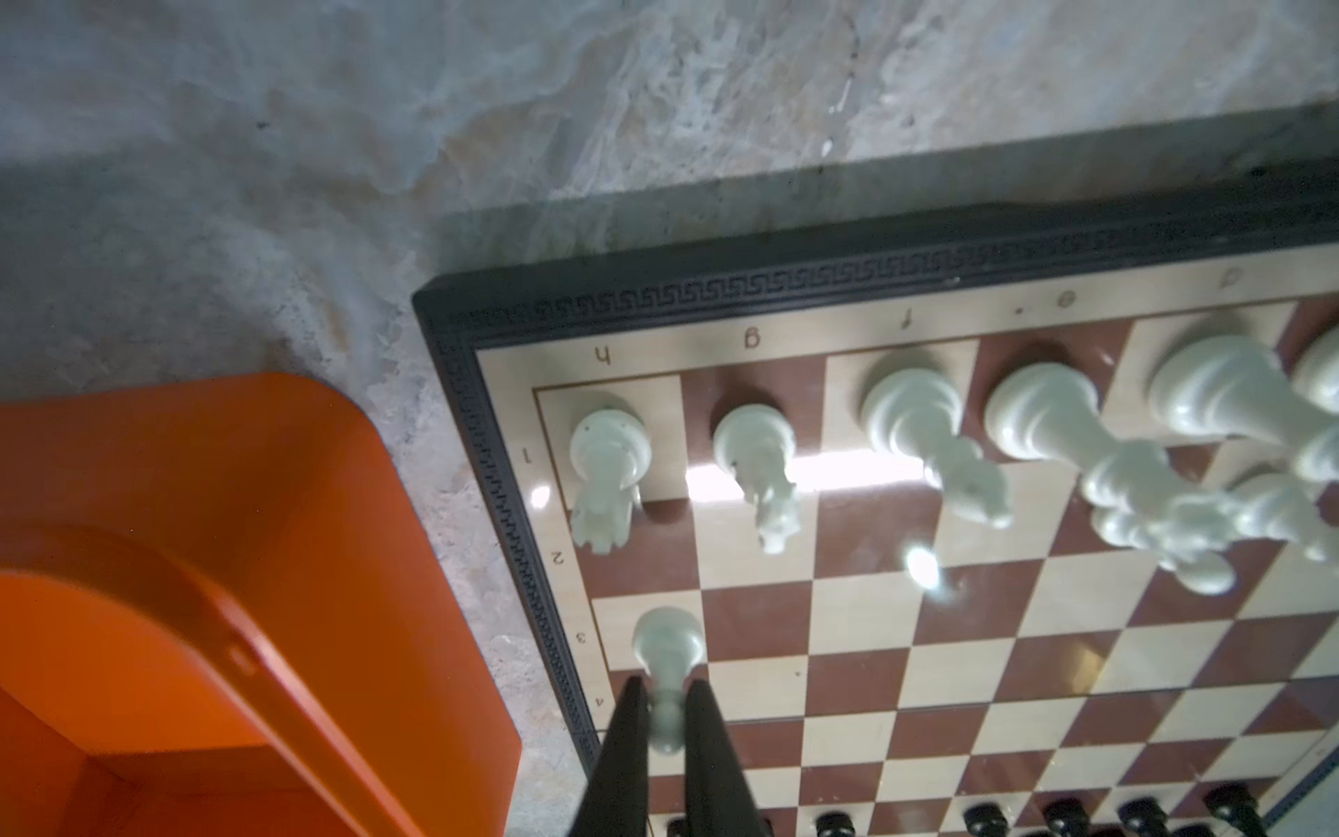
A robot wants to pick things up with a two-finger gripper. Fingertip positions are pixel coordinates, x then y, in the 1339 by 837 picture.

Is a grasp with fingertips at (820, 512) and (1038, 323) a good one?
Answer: No

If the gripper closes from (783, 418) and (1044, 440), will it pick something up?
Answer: No

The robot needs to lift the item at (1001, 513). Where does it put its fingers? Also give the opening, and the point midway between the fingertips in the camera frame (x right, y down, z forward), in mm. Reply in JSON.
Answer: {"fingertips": [[908, 535], [925, 287]], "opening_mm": 55, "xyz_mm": [52, 0, 96]}

